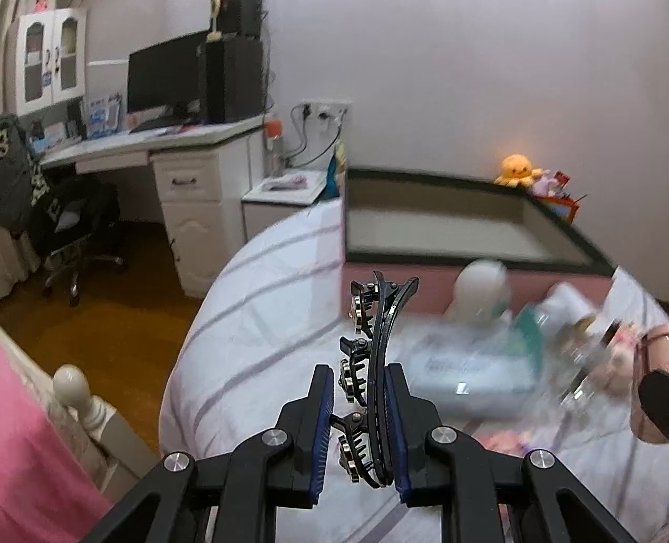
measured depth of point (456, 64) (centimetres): 111.9
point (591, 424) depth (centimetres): 16.0
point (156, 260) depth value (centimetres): 165.7
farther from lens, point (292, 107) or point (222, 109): point (292, 107)
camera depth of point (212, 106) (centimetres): 110.7
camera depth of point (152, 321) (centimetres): 125.2
